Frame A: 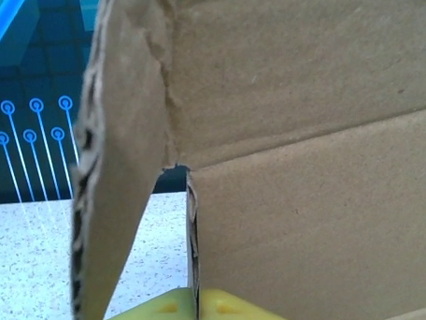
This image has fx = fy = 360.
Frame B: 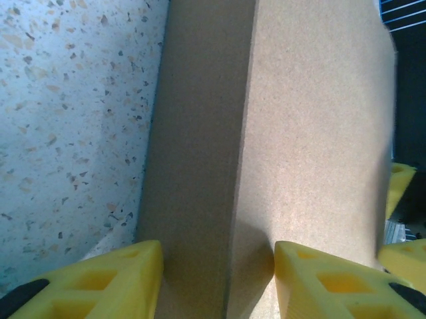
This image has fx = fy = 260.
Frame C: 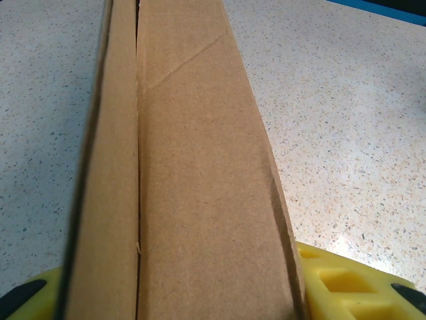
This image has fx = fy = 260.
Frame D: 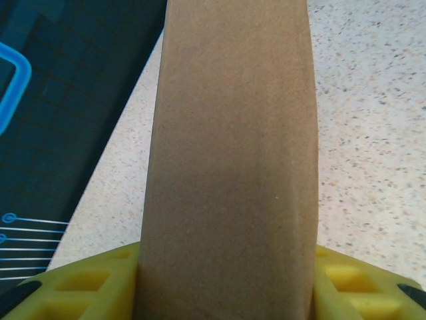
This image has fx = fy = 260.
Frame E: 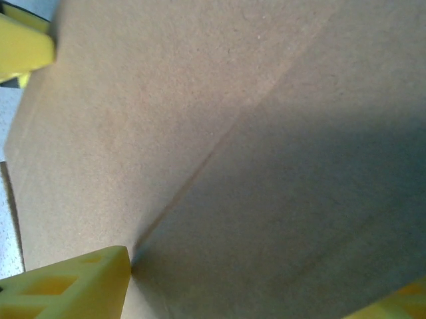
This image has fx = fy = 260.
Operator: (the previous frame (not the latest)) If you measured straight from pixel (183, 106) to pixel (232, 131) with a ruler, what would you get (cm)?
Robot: My estimate is 1.6 centimetres.
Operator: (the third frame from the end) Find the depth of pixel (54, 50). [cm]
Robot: The camera is 36.9 centimetres from pixel (54, 50).
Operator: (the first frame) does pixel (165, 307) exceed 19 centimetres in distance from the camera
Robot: Nope.
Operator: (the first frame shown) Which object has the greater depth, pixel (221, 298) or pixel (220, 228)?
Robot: Pixel (220, 228) lies farther out.
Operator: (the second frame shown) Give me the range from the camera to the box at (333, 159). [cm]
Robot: 13.6 centimetres, roughly.
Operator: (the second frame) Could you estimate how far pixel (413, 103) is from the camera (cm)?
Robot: 54.4 centimetres from the camera.
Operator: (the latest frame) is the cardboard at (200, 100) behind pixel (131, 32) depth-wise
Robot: Nope.
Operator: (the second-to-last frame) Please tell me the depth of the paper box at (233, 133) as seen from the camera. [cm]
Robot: It's 7.0 centimetres away.
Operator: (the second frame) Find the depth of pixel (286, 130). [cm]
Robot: Somewhere near 10.2 centimetres.
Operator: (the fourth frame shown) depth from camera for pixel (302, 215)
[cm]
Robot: Depth: 6.4 centimetres.
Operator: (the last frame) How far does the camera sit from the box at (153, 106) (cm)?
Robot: Its depth is about 9.6 centimetres.
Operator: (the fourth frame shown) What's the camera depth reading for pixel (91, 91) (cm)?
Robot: Close to 43.8 centimetres.
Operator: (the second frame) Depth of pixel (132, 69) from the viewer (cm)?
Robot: Roughly 11.0 centimetres.
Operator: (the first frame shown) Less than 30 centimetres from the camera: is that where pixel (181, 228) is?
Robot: Nope.
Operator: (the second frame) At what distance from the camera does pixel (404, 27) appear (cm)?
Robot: Around 49.8 centimetres.
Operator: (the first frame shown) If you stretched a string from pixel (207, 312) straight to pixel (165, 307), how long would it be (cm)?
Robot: My estimate is 1.0 centimetres.
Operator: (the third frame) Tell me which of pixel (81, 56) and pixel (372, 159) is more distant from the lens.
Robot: Pixel (81, 56) is farther.
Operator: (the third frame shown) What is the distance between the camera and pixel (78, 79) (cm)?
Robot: 34.1 centimetres or so.
